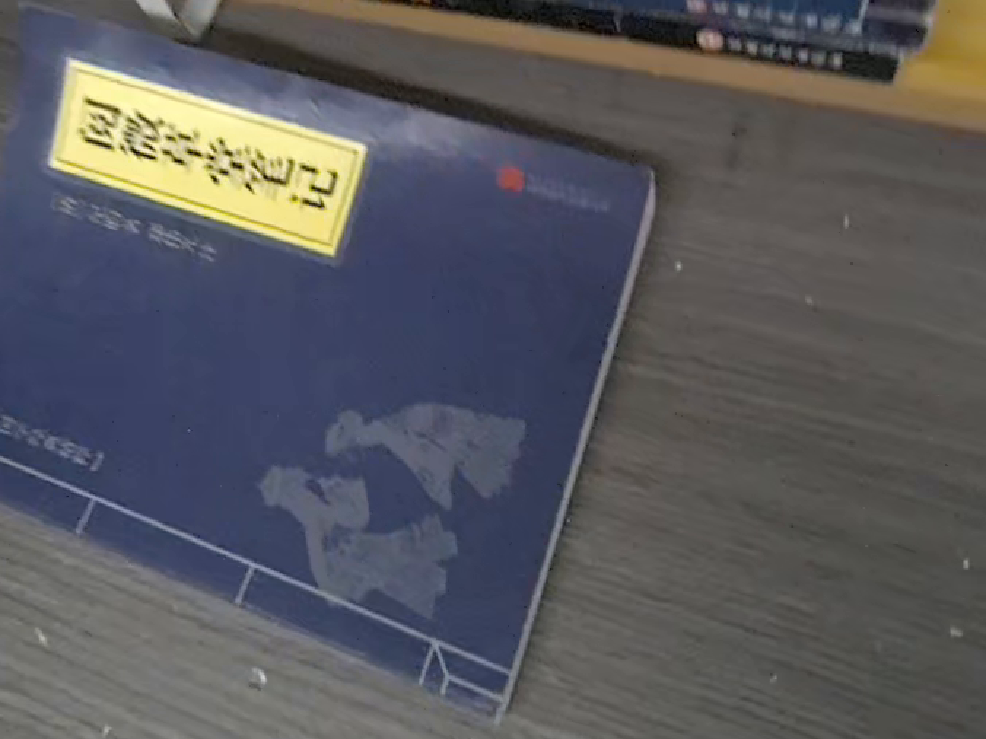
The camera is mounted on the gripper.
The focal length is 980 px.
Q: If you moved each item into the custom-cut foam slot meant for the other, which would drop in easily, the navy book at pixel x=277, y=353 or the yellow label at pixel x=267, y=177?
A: The yellow label
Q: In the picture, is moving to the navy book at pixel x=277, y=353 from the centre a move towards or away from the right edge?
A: Away from
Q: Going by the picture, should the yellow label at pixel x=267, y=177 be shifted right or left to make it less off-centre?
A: Right
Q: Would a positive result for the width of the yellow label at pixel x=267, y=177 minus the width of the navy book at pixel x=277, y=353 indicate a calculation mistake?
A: Yes
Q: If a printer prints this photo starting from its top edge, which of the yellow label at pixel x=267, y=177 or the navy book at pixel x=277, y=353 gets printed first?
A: The yellow label
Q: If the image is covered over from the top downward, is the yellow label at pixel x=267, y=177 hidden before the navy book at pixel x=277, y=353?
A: Yes
